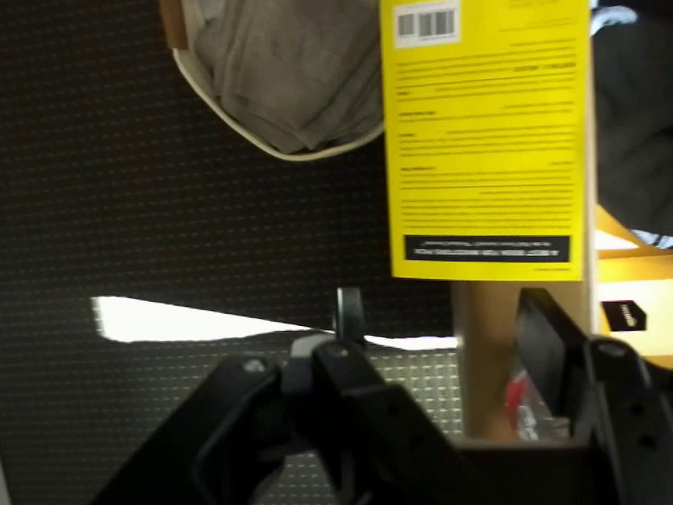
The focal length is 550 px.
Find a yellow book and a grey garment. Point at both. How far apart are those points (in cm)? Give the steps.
Yellow book: pixel (483, 58), depth ≈ 37.3 cm
Grey garment: pixel (287, 51), depth ≈ 76.8 cm
Offset across the image ≈ 24.0 cm
Depth offset = 76.8 - 37.3 = 39.5 cm
Straight-line distance = sqrt(offset across the image^2 + depth offset^2) = sqrt(24.0^2 + 39.5^2) = 46.2 cm
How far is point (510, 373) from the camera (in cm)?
44.4
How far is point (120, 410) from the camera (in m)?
1.312
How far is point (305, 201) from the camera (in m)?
1.142
